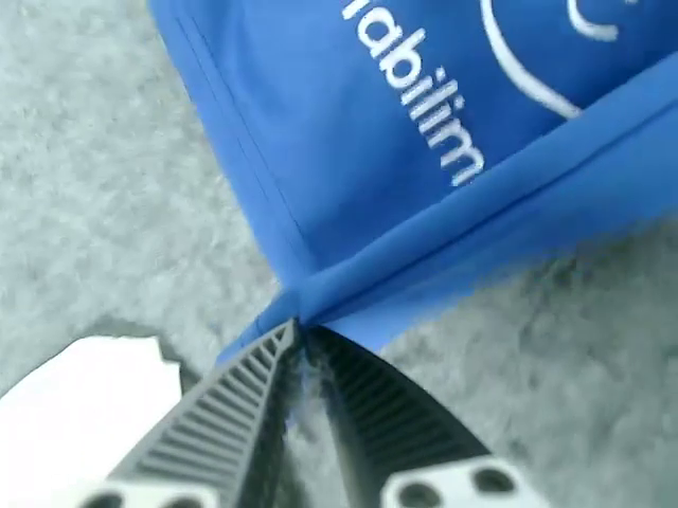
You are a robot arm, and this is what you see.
In camera coordinates, the spot at pixel (48, 213) has a depth of 24.3 cm.
In this image, the depth of the spot at pixel (220, 279) is roughly 21.2 cm.
From the viewpoint of this photo, the spot at pixel (384, 471) is 8.0 cm away.
Comparing how far the spot at pixel (182, 119) and the spot at pixel (320, 37) are from the camera, the farther is the spot at pixel (182, 119).
Looking at the spot at pixel (183, 212) and the spot at pixel (533, 43), what sits nearer the lens is the spot at pixel (533, 43).
The spot at pixel (183, 212) and the spot at pixel (182, 119) sit about 4.2 cm from each other.
